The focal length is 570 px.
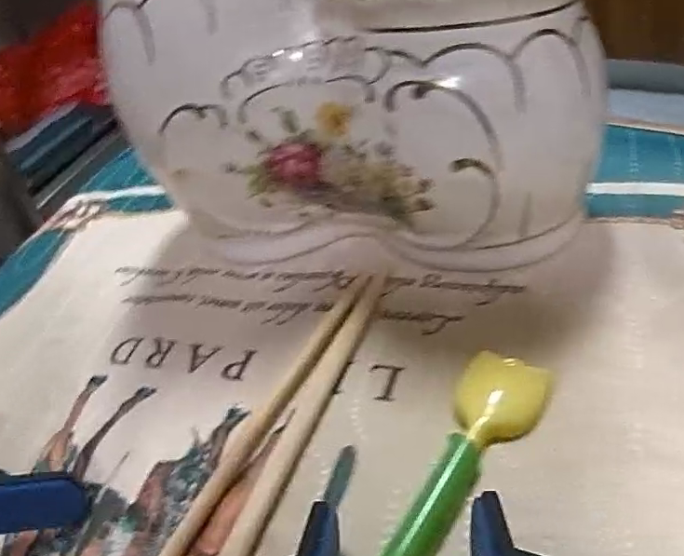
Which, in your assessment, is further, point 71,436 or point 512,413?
point 71,436

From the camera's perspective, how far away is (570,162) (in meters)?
0.158

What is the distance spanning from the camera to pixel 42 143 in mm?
500

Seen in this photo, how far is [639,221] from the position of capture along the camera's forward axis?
0.618 ft

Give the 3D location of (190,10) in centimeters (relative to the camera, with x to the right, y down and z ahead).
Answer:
(-4.7, -8.1, 15.5)

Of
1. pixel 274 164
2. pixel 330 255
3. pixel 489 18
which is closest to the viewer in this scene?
pixel 489 18

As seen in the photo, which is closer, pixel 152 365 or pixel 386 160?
pixel 386 160

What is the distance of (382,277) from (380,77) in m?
0.072

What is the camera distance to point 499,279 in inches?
7.17

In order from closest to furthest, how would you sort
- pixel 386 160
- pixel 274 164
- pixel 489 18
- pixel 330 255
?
1. pixel 489 18
2. pixel 386 160
3. pixel 274 164
4. pixel 330 255

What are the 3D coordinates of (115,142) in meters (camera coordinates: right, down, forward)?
(-0.234, -0.146, 0.553)

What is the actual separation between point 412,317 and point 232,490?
0.076 meters

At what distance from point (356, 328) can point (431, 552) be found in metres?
0.079

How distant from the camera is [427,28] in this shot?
0.136 metres

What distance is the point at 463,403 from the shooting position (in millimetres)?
144

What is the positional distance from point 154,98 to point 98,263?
0.367 feet

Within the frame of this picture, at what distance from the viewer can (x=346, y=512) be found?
5.13 inches

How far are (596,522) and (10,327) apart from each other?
25.2cm

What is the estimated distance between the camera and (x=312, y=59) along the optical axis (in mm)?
162

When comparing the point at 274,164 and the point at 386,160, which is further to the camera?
the point at 274,164

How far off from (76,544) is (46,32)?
0.692 metres

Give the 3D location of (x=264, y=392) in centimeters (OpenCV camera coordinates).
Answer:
(-2.3, 3.4, 16.8)

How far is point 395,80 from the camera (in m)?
0.146
